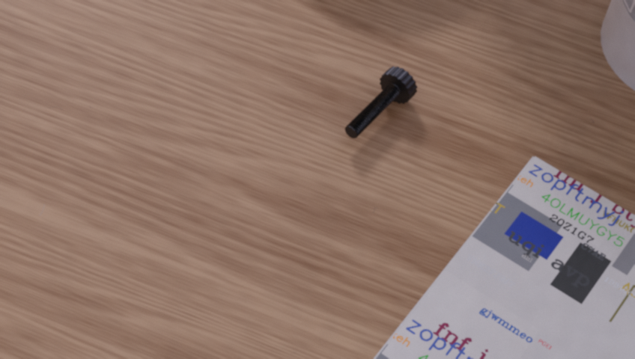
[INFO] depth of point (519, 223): 64.9 cm
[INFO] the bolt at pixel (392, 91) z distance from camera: 69.4 cm
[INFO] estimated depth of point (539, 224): 65.0 cm
